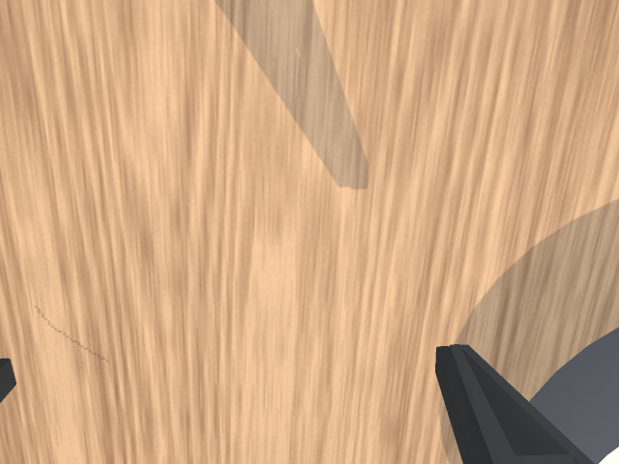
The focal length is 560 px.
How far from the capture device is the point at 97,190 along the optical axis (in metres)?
0.11

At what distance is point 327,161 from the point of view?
0.333ft

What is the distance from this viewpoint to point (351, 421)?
0.12 meters

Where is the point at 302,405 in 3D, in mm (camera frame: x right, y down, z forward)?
(-2, 38, 122)

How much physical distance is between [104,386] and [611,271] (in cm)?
10.7

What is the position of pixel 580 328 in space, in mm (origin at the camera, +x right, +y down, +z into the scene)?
(55, 20, 112)

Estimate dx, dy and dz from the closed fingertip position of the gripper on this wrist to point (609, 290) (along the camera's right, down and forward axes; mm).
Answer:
(73, -9, 19)

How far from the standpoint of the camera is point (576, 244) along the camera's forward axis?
105mm

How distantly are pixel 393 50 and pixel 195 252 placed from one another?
0.171 feet

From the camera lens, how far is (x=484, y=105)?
96 mm

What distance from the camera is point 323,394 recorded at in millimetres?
121

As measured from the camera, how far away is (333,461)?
12.8cm

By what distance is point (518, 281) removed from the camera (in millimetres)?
109

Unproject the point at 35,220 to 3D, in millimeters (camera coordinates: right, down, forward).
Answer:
(-51, -2, 109)

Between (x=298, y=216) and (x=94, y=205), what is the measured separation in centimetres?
3.8

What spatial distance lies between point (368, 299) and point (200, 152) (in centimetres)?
4.3

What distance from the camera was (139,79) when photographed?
9.8 cm

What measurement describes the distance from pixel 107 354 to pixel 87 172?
39mm

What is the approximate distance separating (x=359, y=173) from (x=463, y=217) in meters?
0.02
